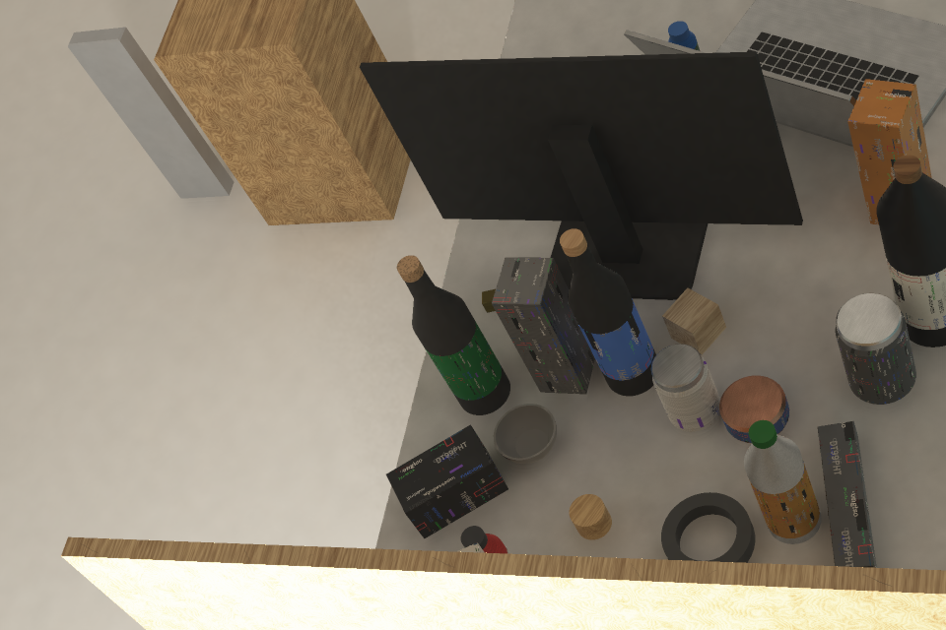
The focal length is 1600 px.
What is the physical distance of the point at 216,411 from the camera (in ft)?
11.637

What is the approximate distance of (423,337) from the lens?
81.54 inches

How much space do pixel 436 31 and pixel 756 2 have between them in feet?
5.475

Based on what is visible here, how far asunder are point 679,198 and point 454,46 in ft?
6.330

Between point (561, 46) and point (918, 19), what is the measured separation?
1.839ft

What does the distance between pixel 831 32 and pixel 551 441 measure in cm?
78.1

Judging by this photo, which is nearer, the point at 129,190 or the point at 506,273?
the point at 506,273

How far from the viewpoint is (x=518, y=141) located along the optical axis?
213.7 centimetres

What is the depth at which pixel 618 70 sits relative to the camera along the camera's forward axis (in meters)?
1.962

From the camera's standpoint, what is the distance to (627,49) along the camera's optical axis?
252.2 cm

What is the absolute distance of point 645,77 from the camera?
195.9 centimetres

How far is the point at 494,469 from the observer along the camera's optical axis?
6.819 ft

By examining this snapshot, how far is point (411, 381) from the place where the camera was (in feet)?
11.205

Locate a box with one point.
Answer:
(446, 481)

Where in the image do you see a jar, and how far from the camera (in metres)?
[686,388], 1.998 metres

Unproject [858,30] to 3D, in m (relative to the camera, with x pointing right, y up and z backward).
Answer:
(0.570, 0.422, -2.369)

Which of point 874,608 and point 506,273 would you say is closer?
point 874,608

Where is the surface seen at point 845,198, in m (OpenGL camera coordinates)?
(0.516, 0.161, -2.215)

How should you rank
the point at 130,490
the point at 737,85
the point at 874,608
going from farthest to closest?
the point at 130,490, the point at 737,85, the point at 874,608
